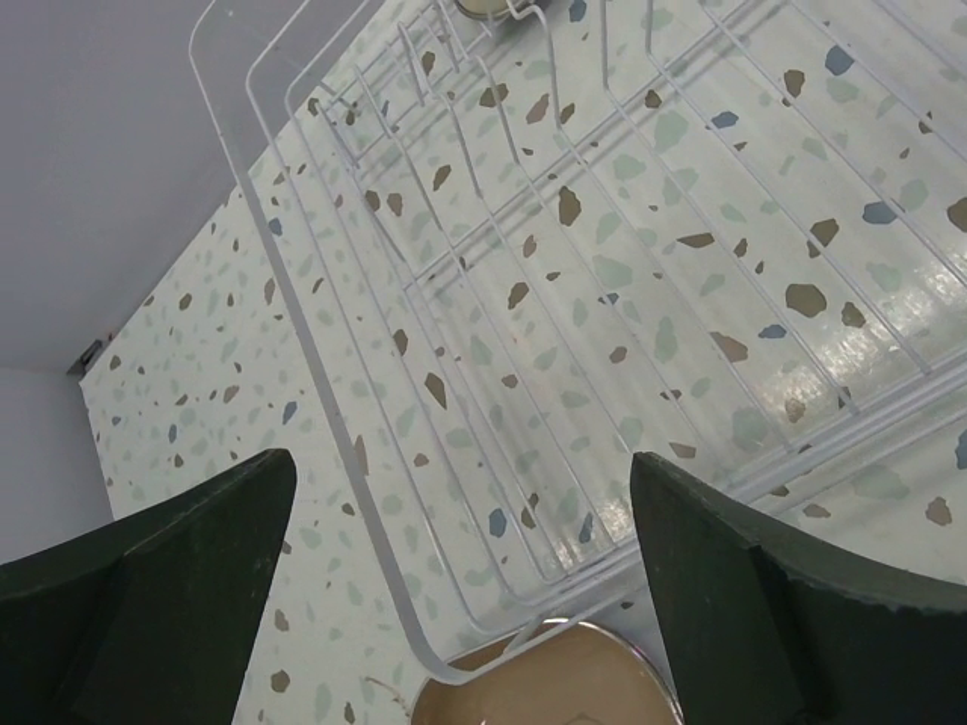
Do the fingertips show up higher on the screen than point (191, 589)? yes
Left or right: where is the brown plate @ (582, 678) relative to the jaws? right
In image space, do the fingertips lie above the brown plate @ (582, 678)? yes
